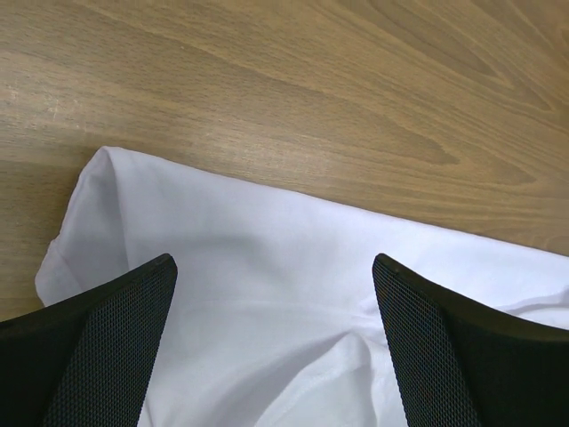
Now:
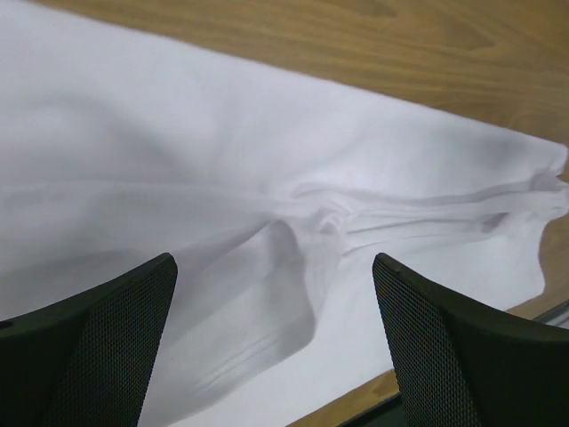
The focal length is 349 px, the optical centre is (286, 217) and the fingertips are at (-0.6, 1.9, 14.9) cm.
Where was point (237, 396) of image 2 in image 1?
out of view
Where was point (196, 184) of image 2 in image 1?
[299, 301]
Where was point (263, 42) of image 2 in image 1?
[358, 188]
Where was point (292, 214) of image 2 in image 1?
[365, 328]
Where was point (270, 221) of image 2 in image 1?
[348, 332]
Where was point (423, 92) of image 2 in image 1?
[473, 221]
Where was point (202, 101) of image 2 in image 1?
[312, 236]
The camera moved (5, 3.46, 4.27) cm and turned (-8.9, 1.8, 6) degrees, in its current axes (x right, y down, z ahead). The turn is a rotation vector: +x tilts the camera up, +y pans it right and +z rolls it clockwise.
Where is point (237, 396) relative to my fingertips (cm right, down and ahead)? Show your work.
Match in image 1: out of view, so can't triangulate
Depth ≈ 21.7 cm
Right of the camera = (x - centre x) * depth / focal length = (237 - 286) * 21.7 / 349 = -3.0 cm
Down from the camera = (y - centre y) * depth / focal length = (396 - 217) * 21.7 / 349 = 11.1 cm
From the fingertips = (right, down, depth) - fingertips = (-3.0, 11.1, 21.7) - (-0.6, 1.9, 14.9) = (-2.4, 9.2, 6.8) cm
Is that point where the fingertips would close? no
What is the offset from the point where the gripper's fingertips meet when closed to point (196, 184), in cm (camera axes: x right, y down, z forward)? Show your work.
Match in image 1: (299, 301)
Lens distortion: small
Corrected for the turn = (299, 301) rotated by (8.9, -1.8, -6) degrees = (294, 244)
Disparity in x = 294 - 196 = 98 px
Pixels from centre = 294 - 286 = 8 px
Depth = (focal length * move right - pixels from centre * move ahead) / disparity = (349 * 5 - 8 * 4.27) / 98 = (1745 - 34.16) / 98 = 1710.84 / 98 = 17.5 cm
Right of the camera = (x - centre x) * depth / focal length = (196 - 286) * 17.5 / 349 = -4.5 cm
Down from the camera = (y - centre y) * depth / focal length = (184 - 217) * 17.5 / 349 = -1.7 cm
From the fingertips = (right, down, depth) - fingertips = (-4.5, -1.7, 17.5) - (-0.6, 1.9, 14.9) = (-3.9, -3.6, 2.6) cm
Is that point where the fingertips would close? no
